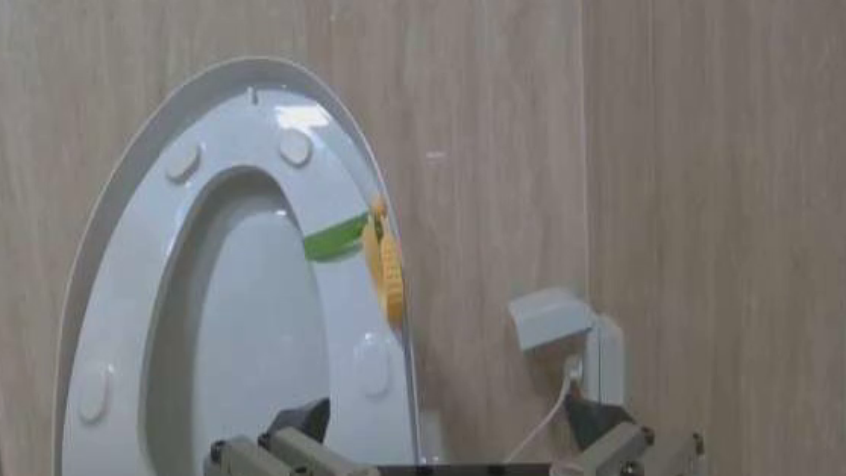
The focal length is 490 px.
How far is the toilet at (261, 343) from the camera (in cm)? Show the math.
Physical size ≈ 36.5 cm
Edge pixels: (60, 331), (412, 352)
Apparent size = √((412 − 60)² + (352 − 331)²) = 353 px
Distance = focal length × physical size ÷ apparent size = 490 × 36.5 ÷ 353 = 50.7 cm
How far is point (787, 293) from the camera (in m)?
0.360
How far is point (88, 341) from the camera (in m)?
0.505
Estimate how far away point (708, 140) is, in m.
0.453
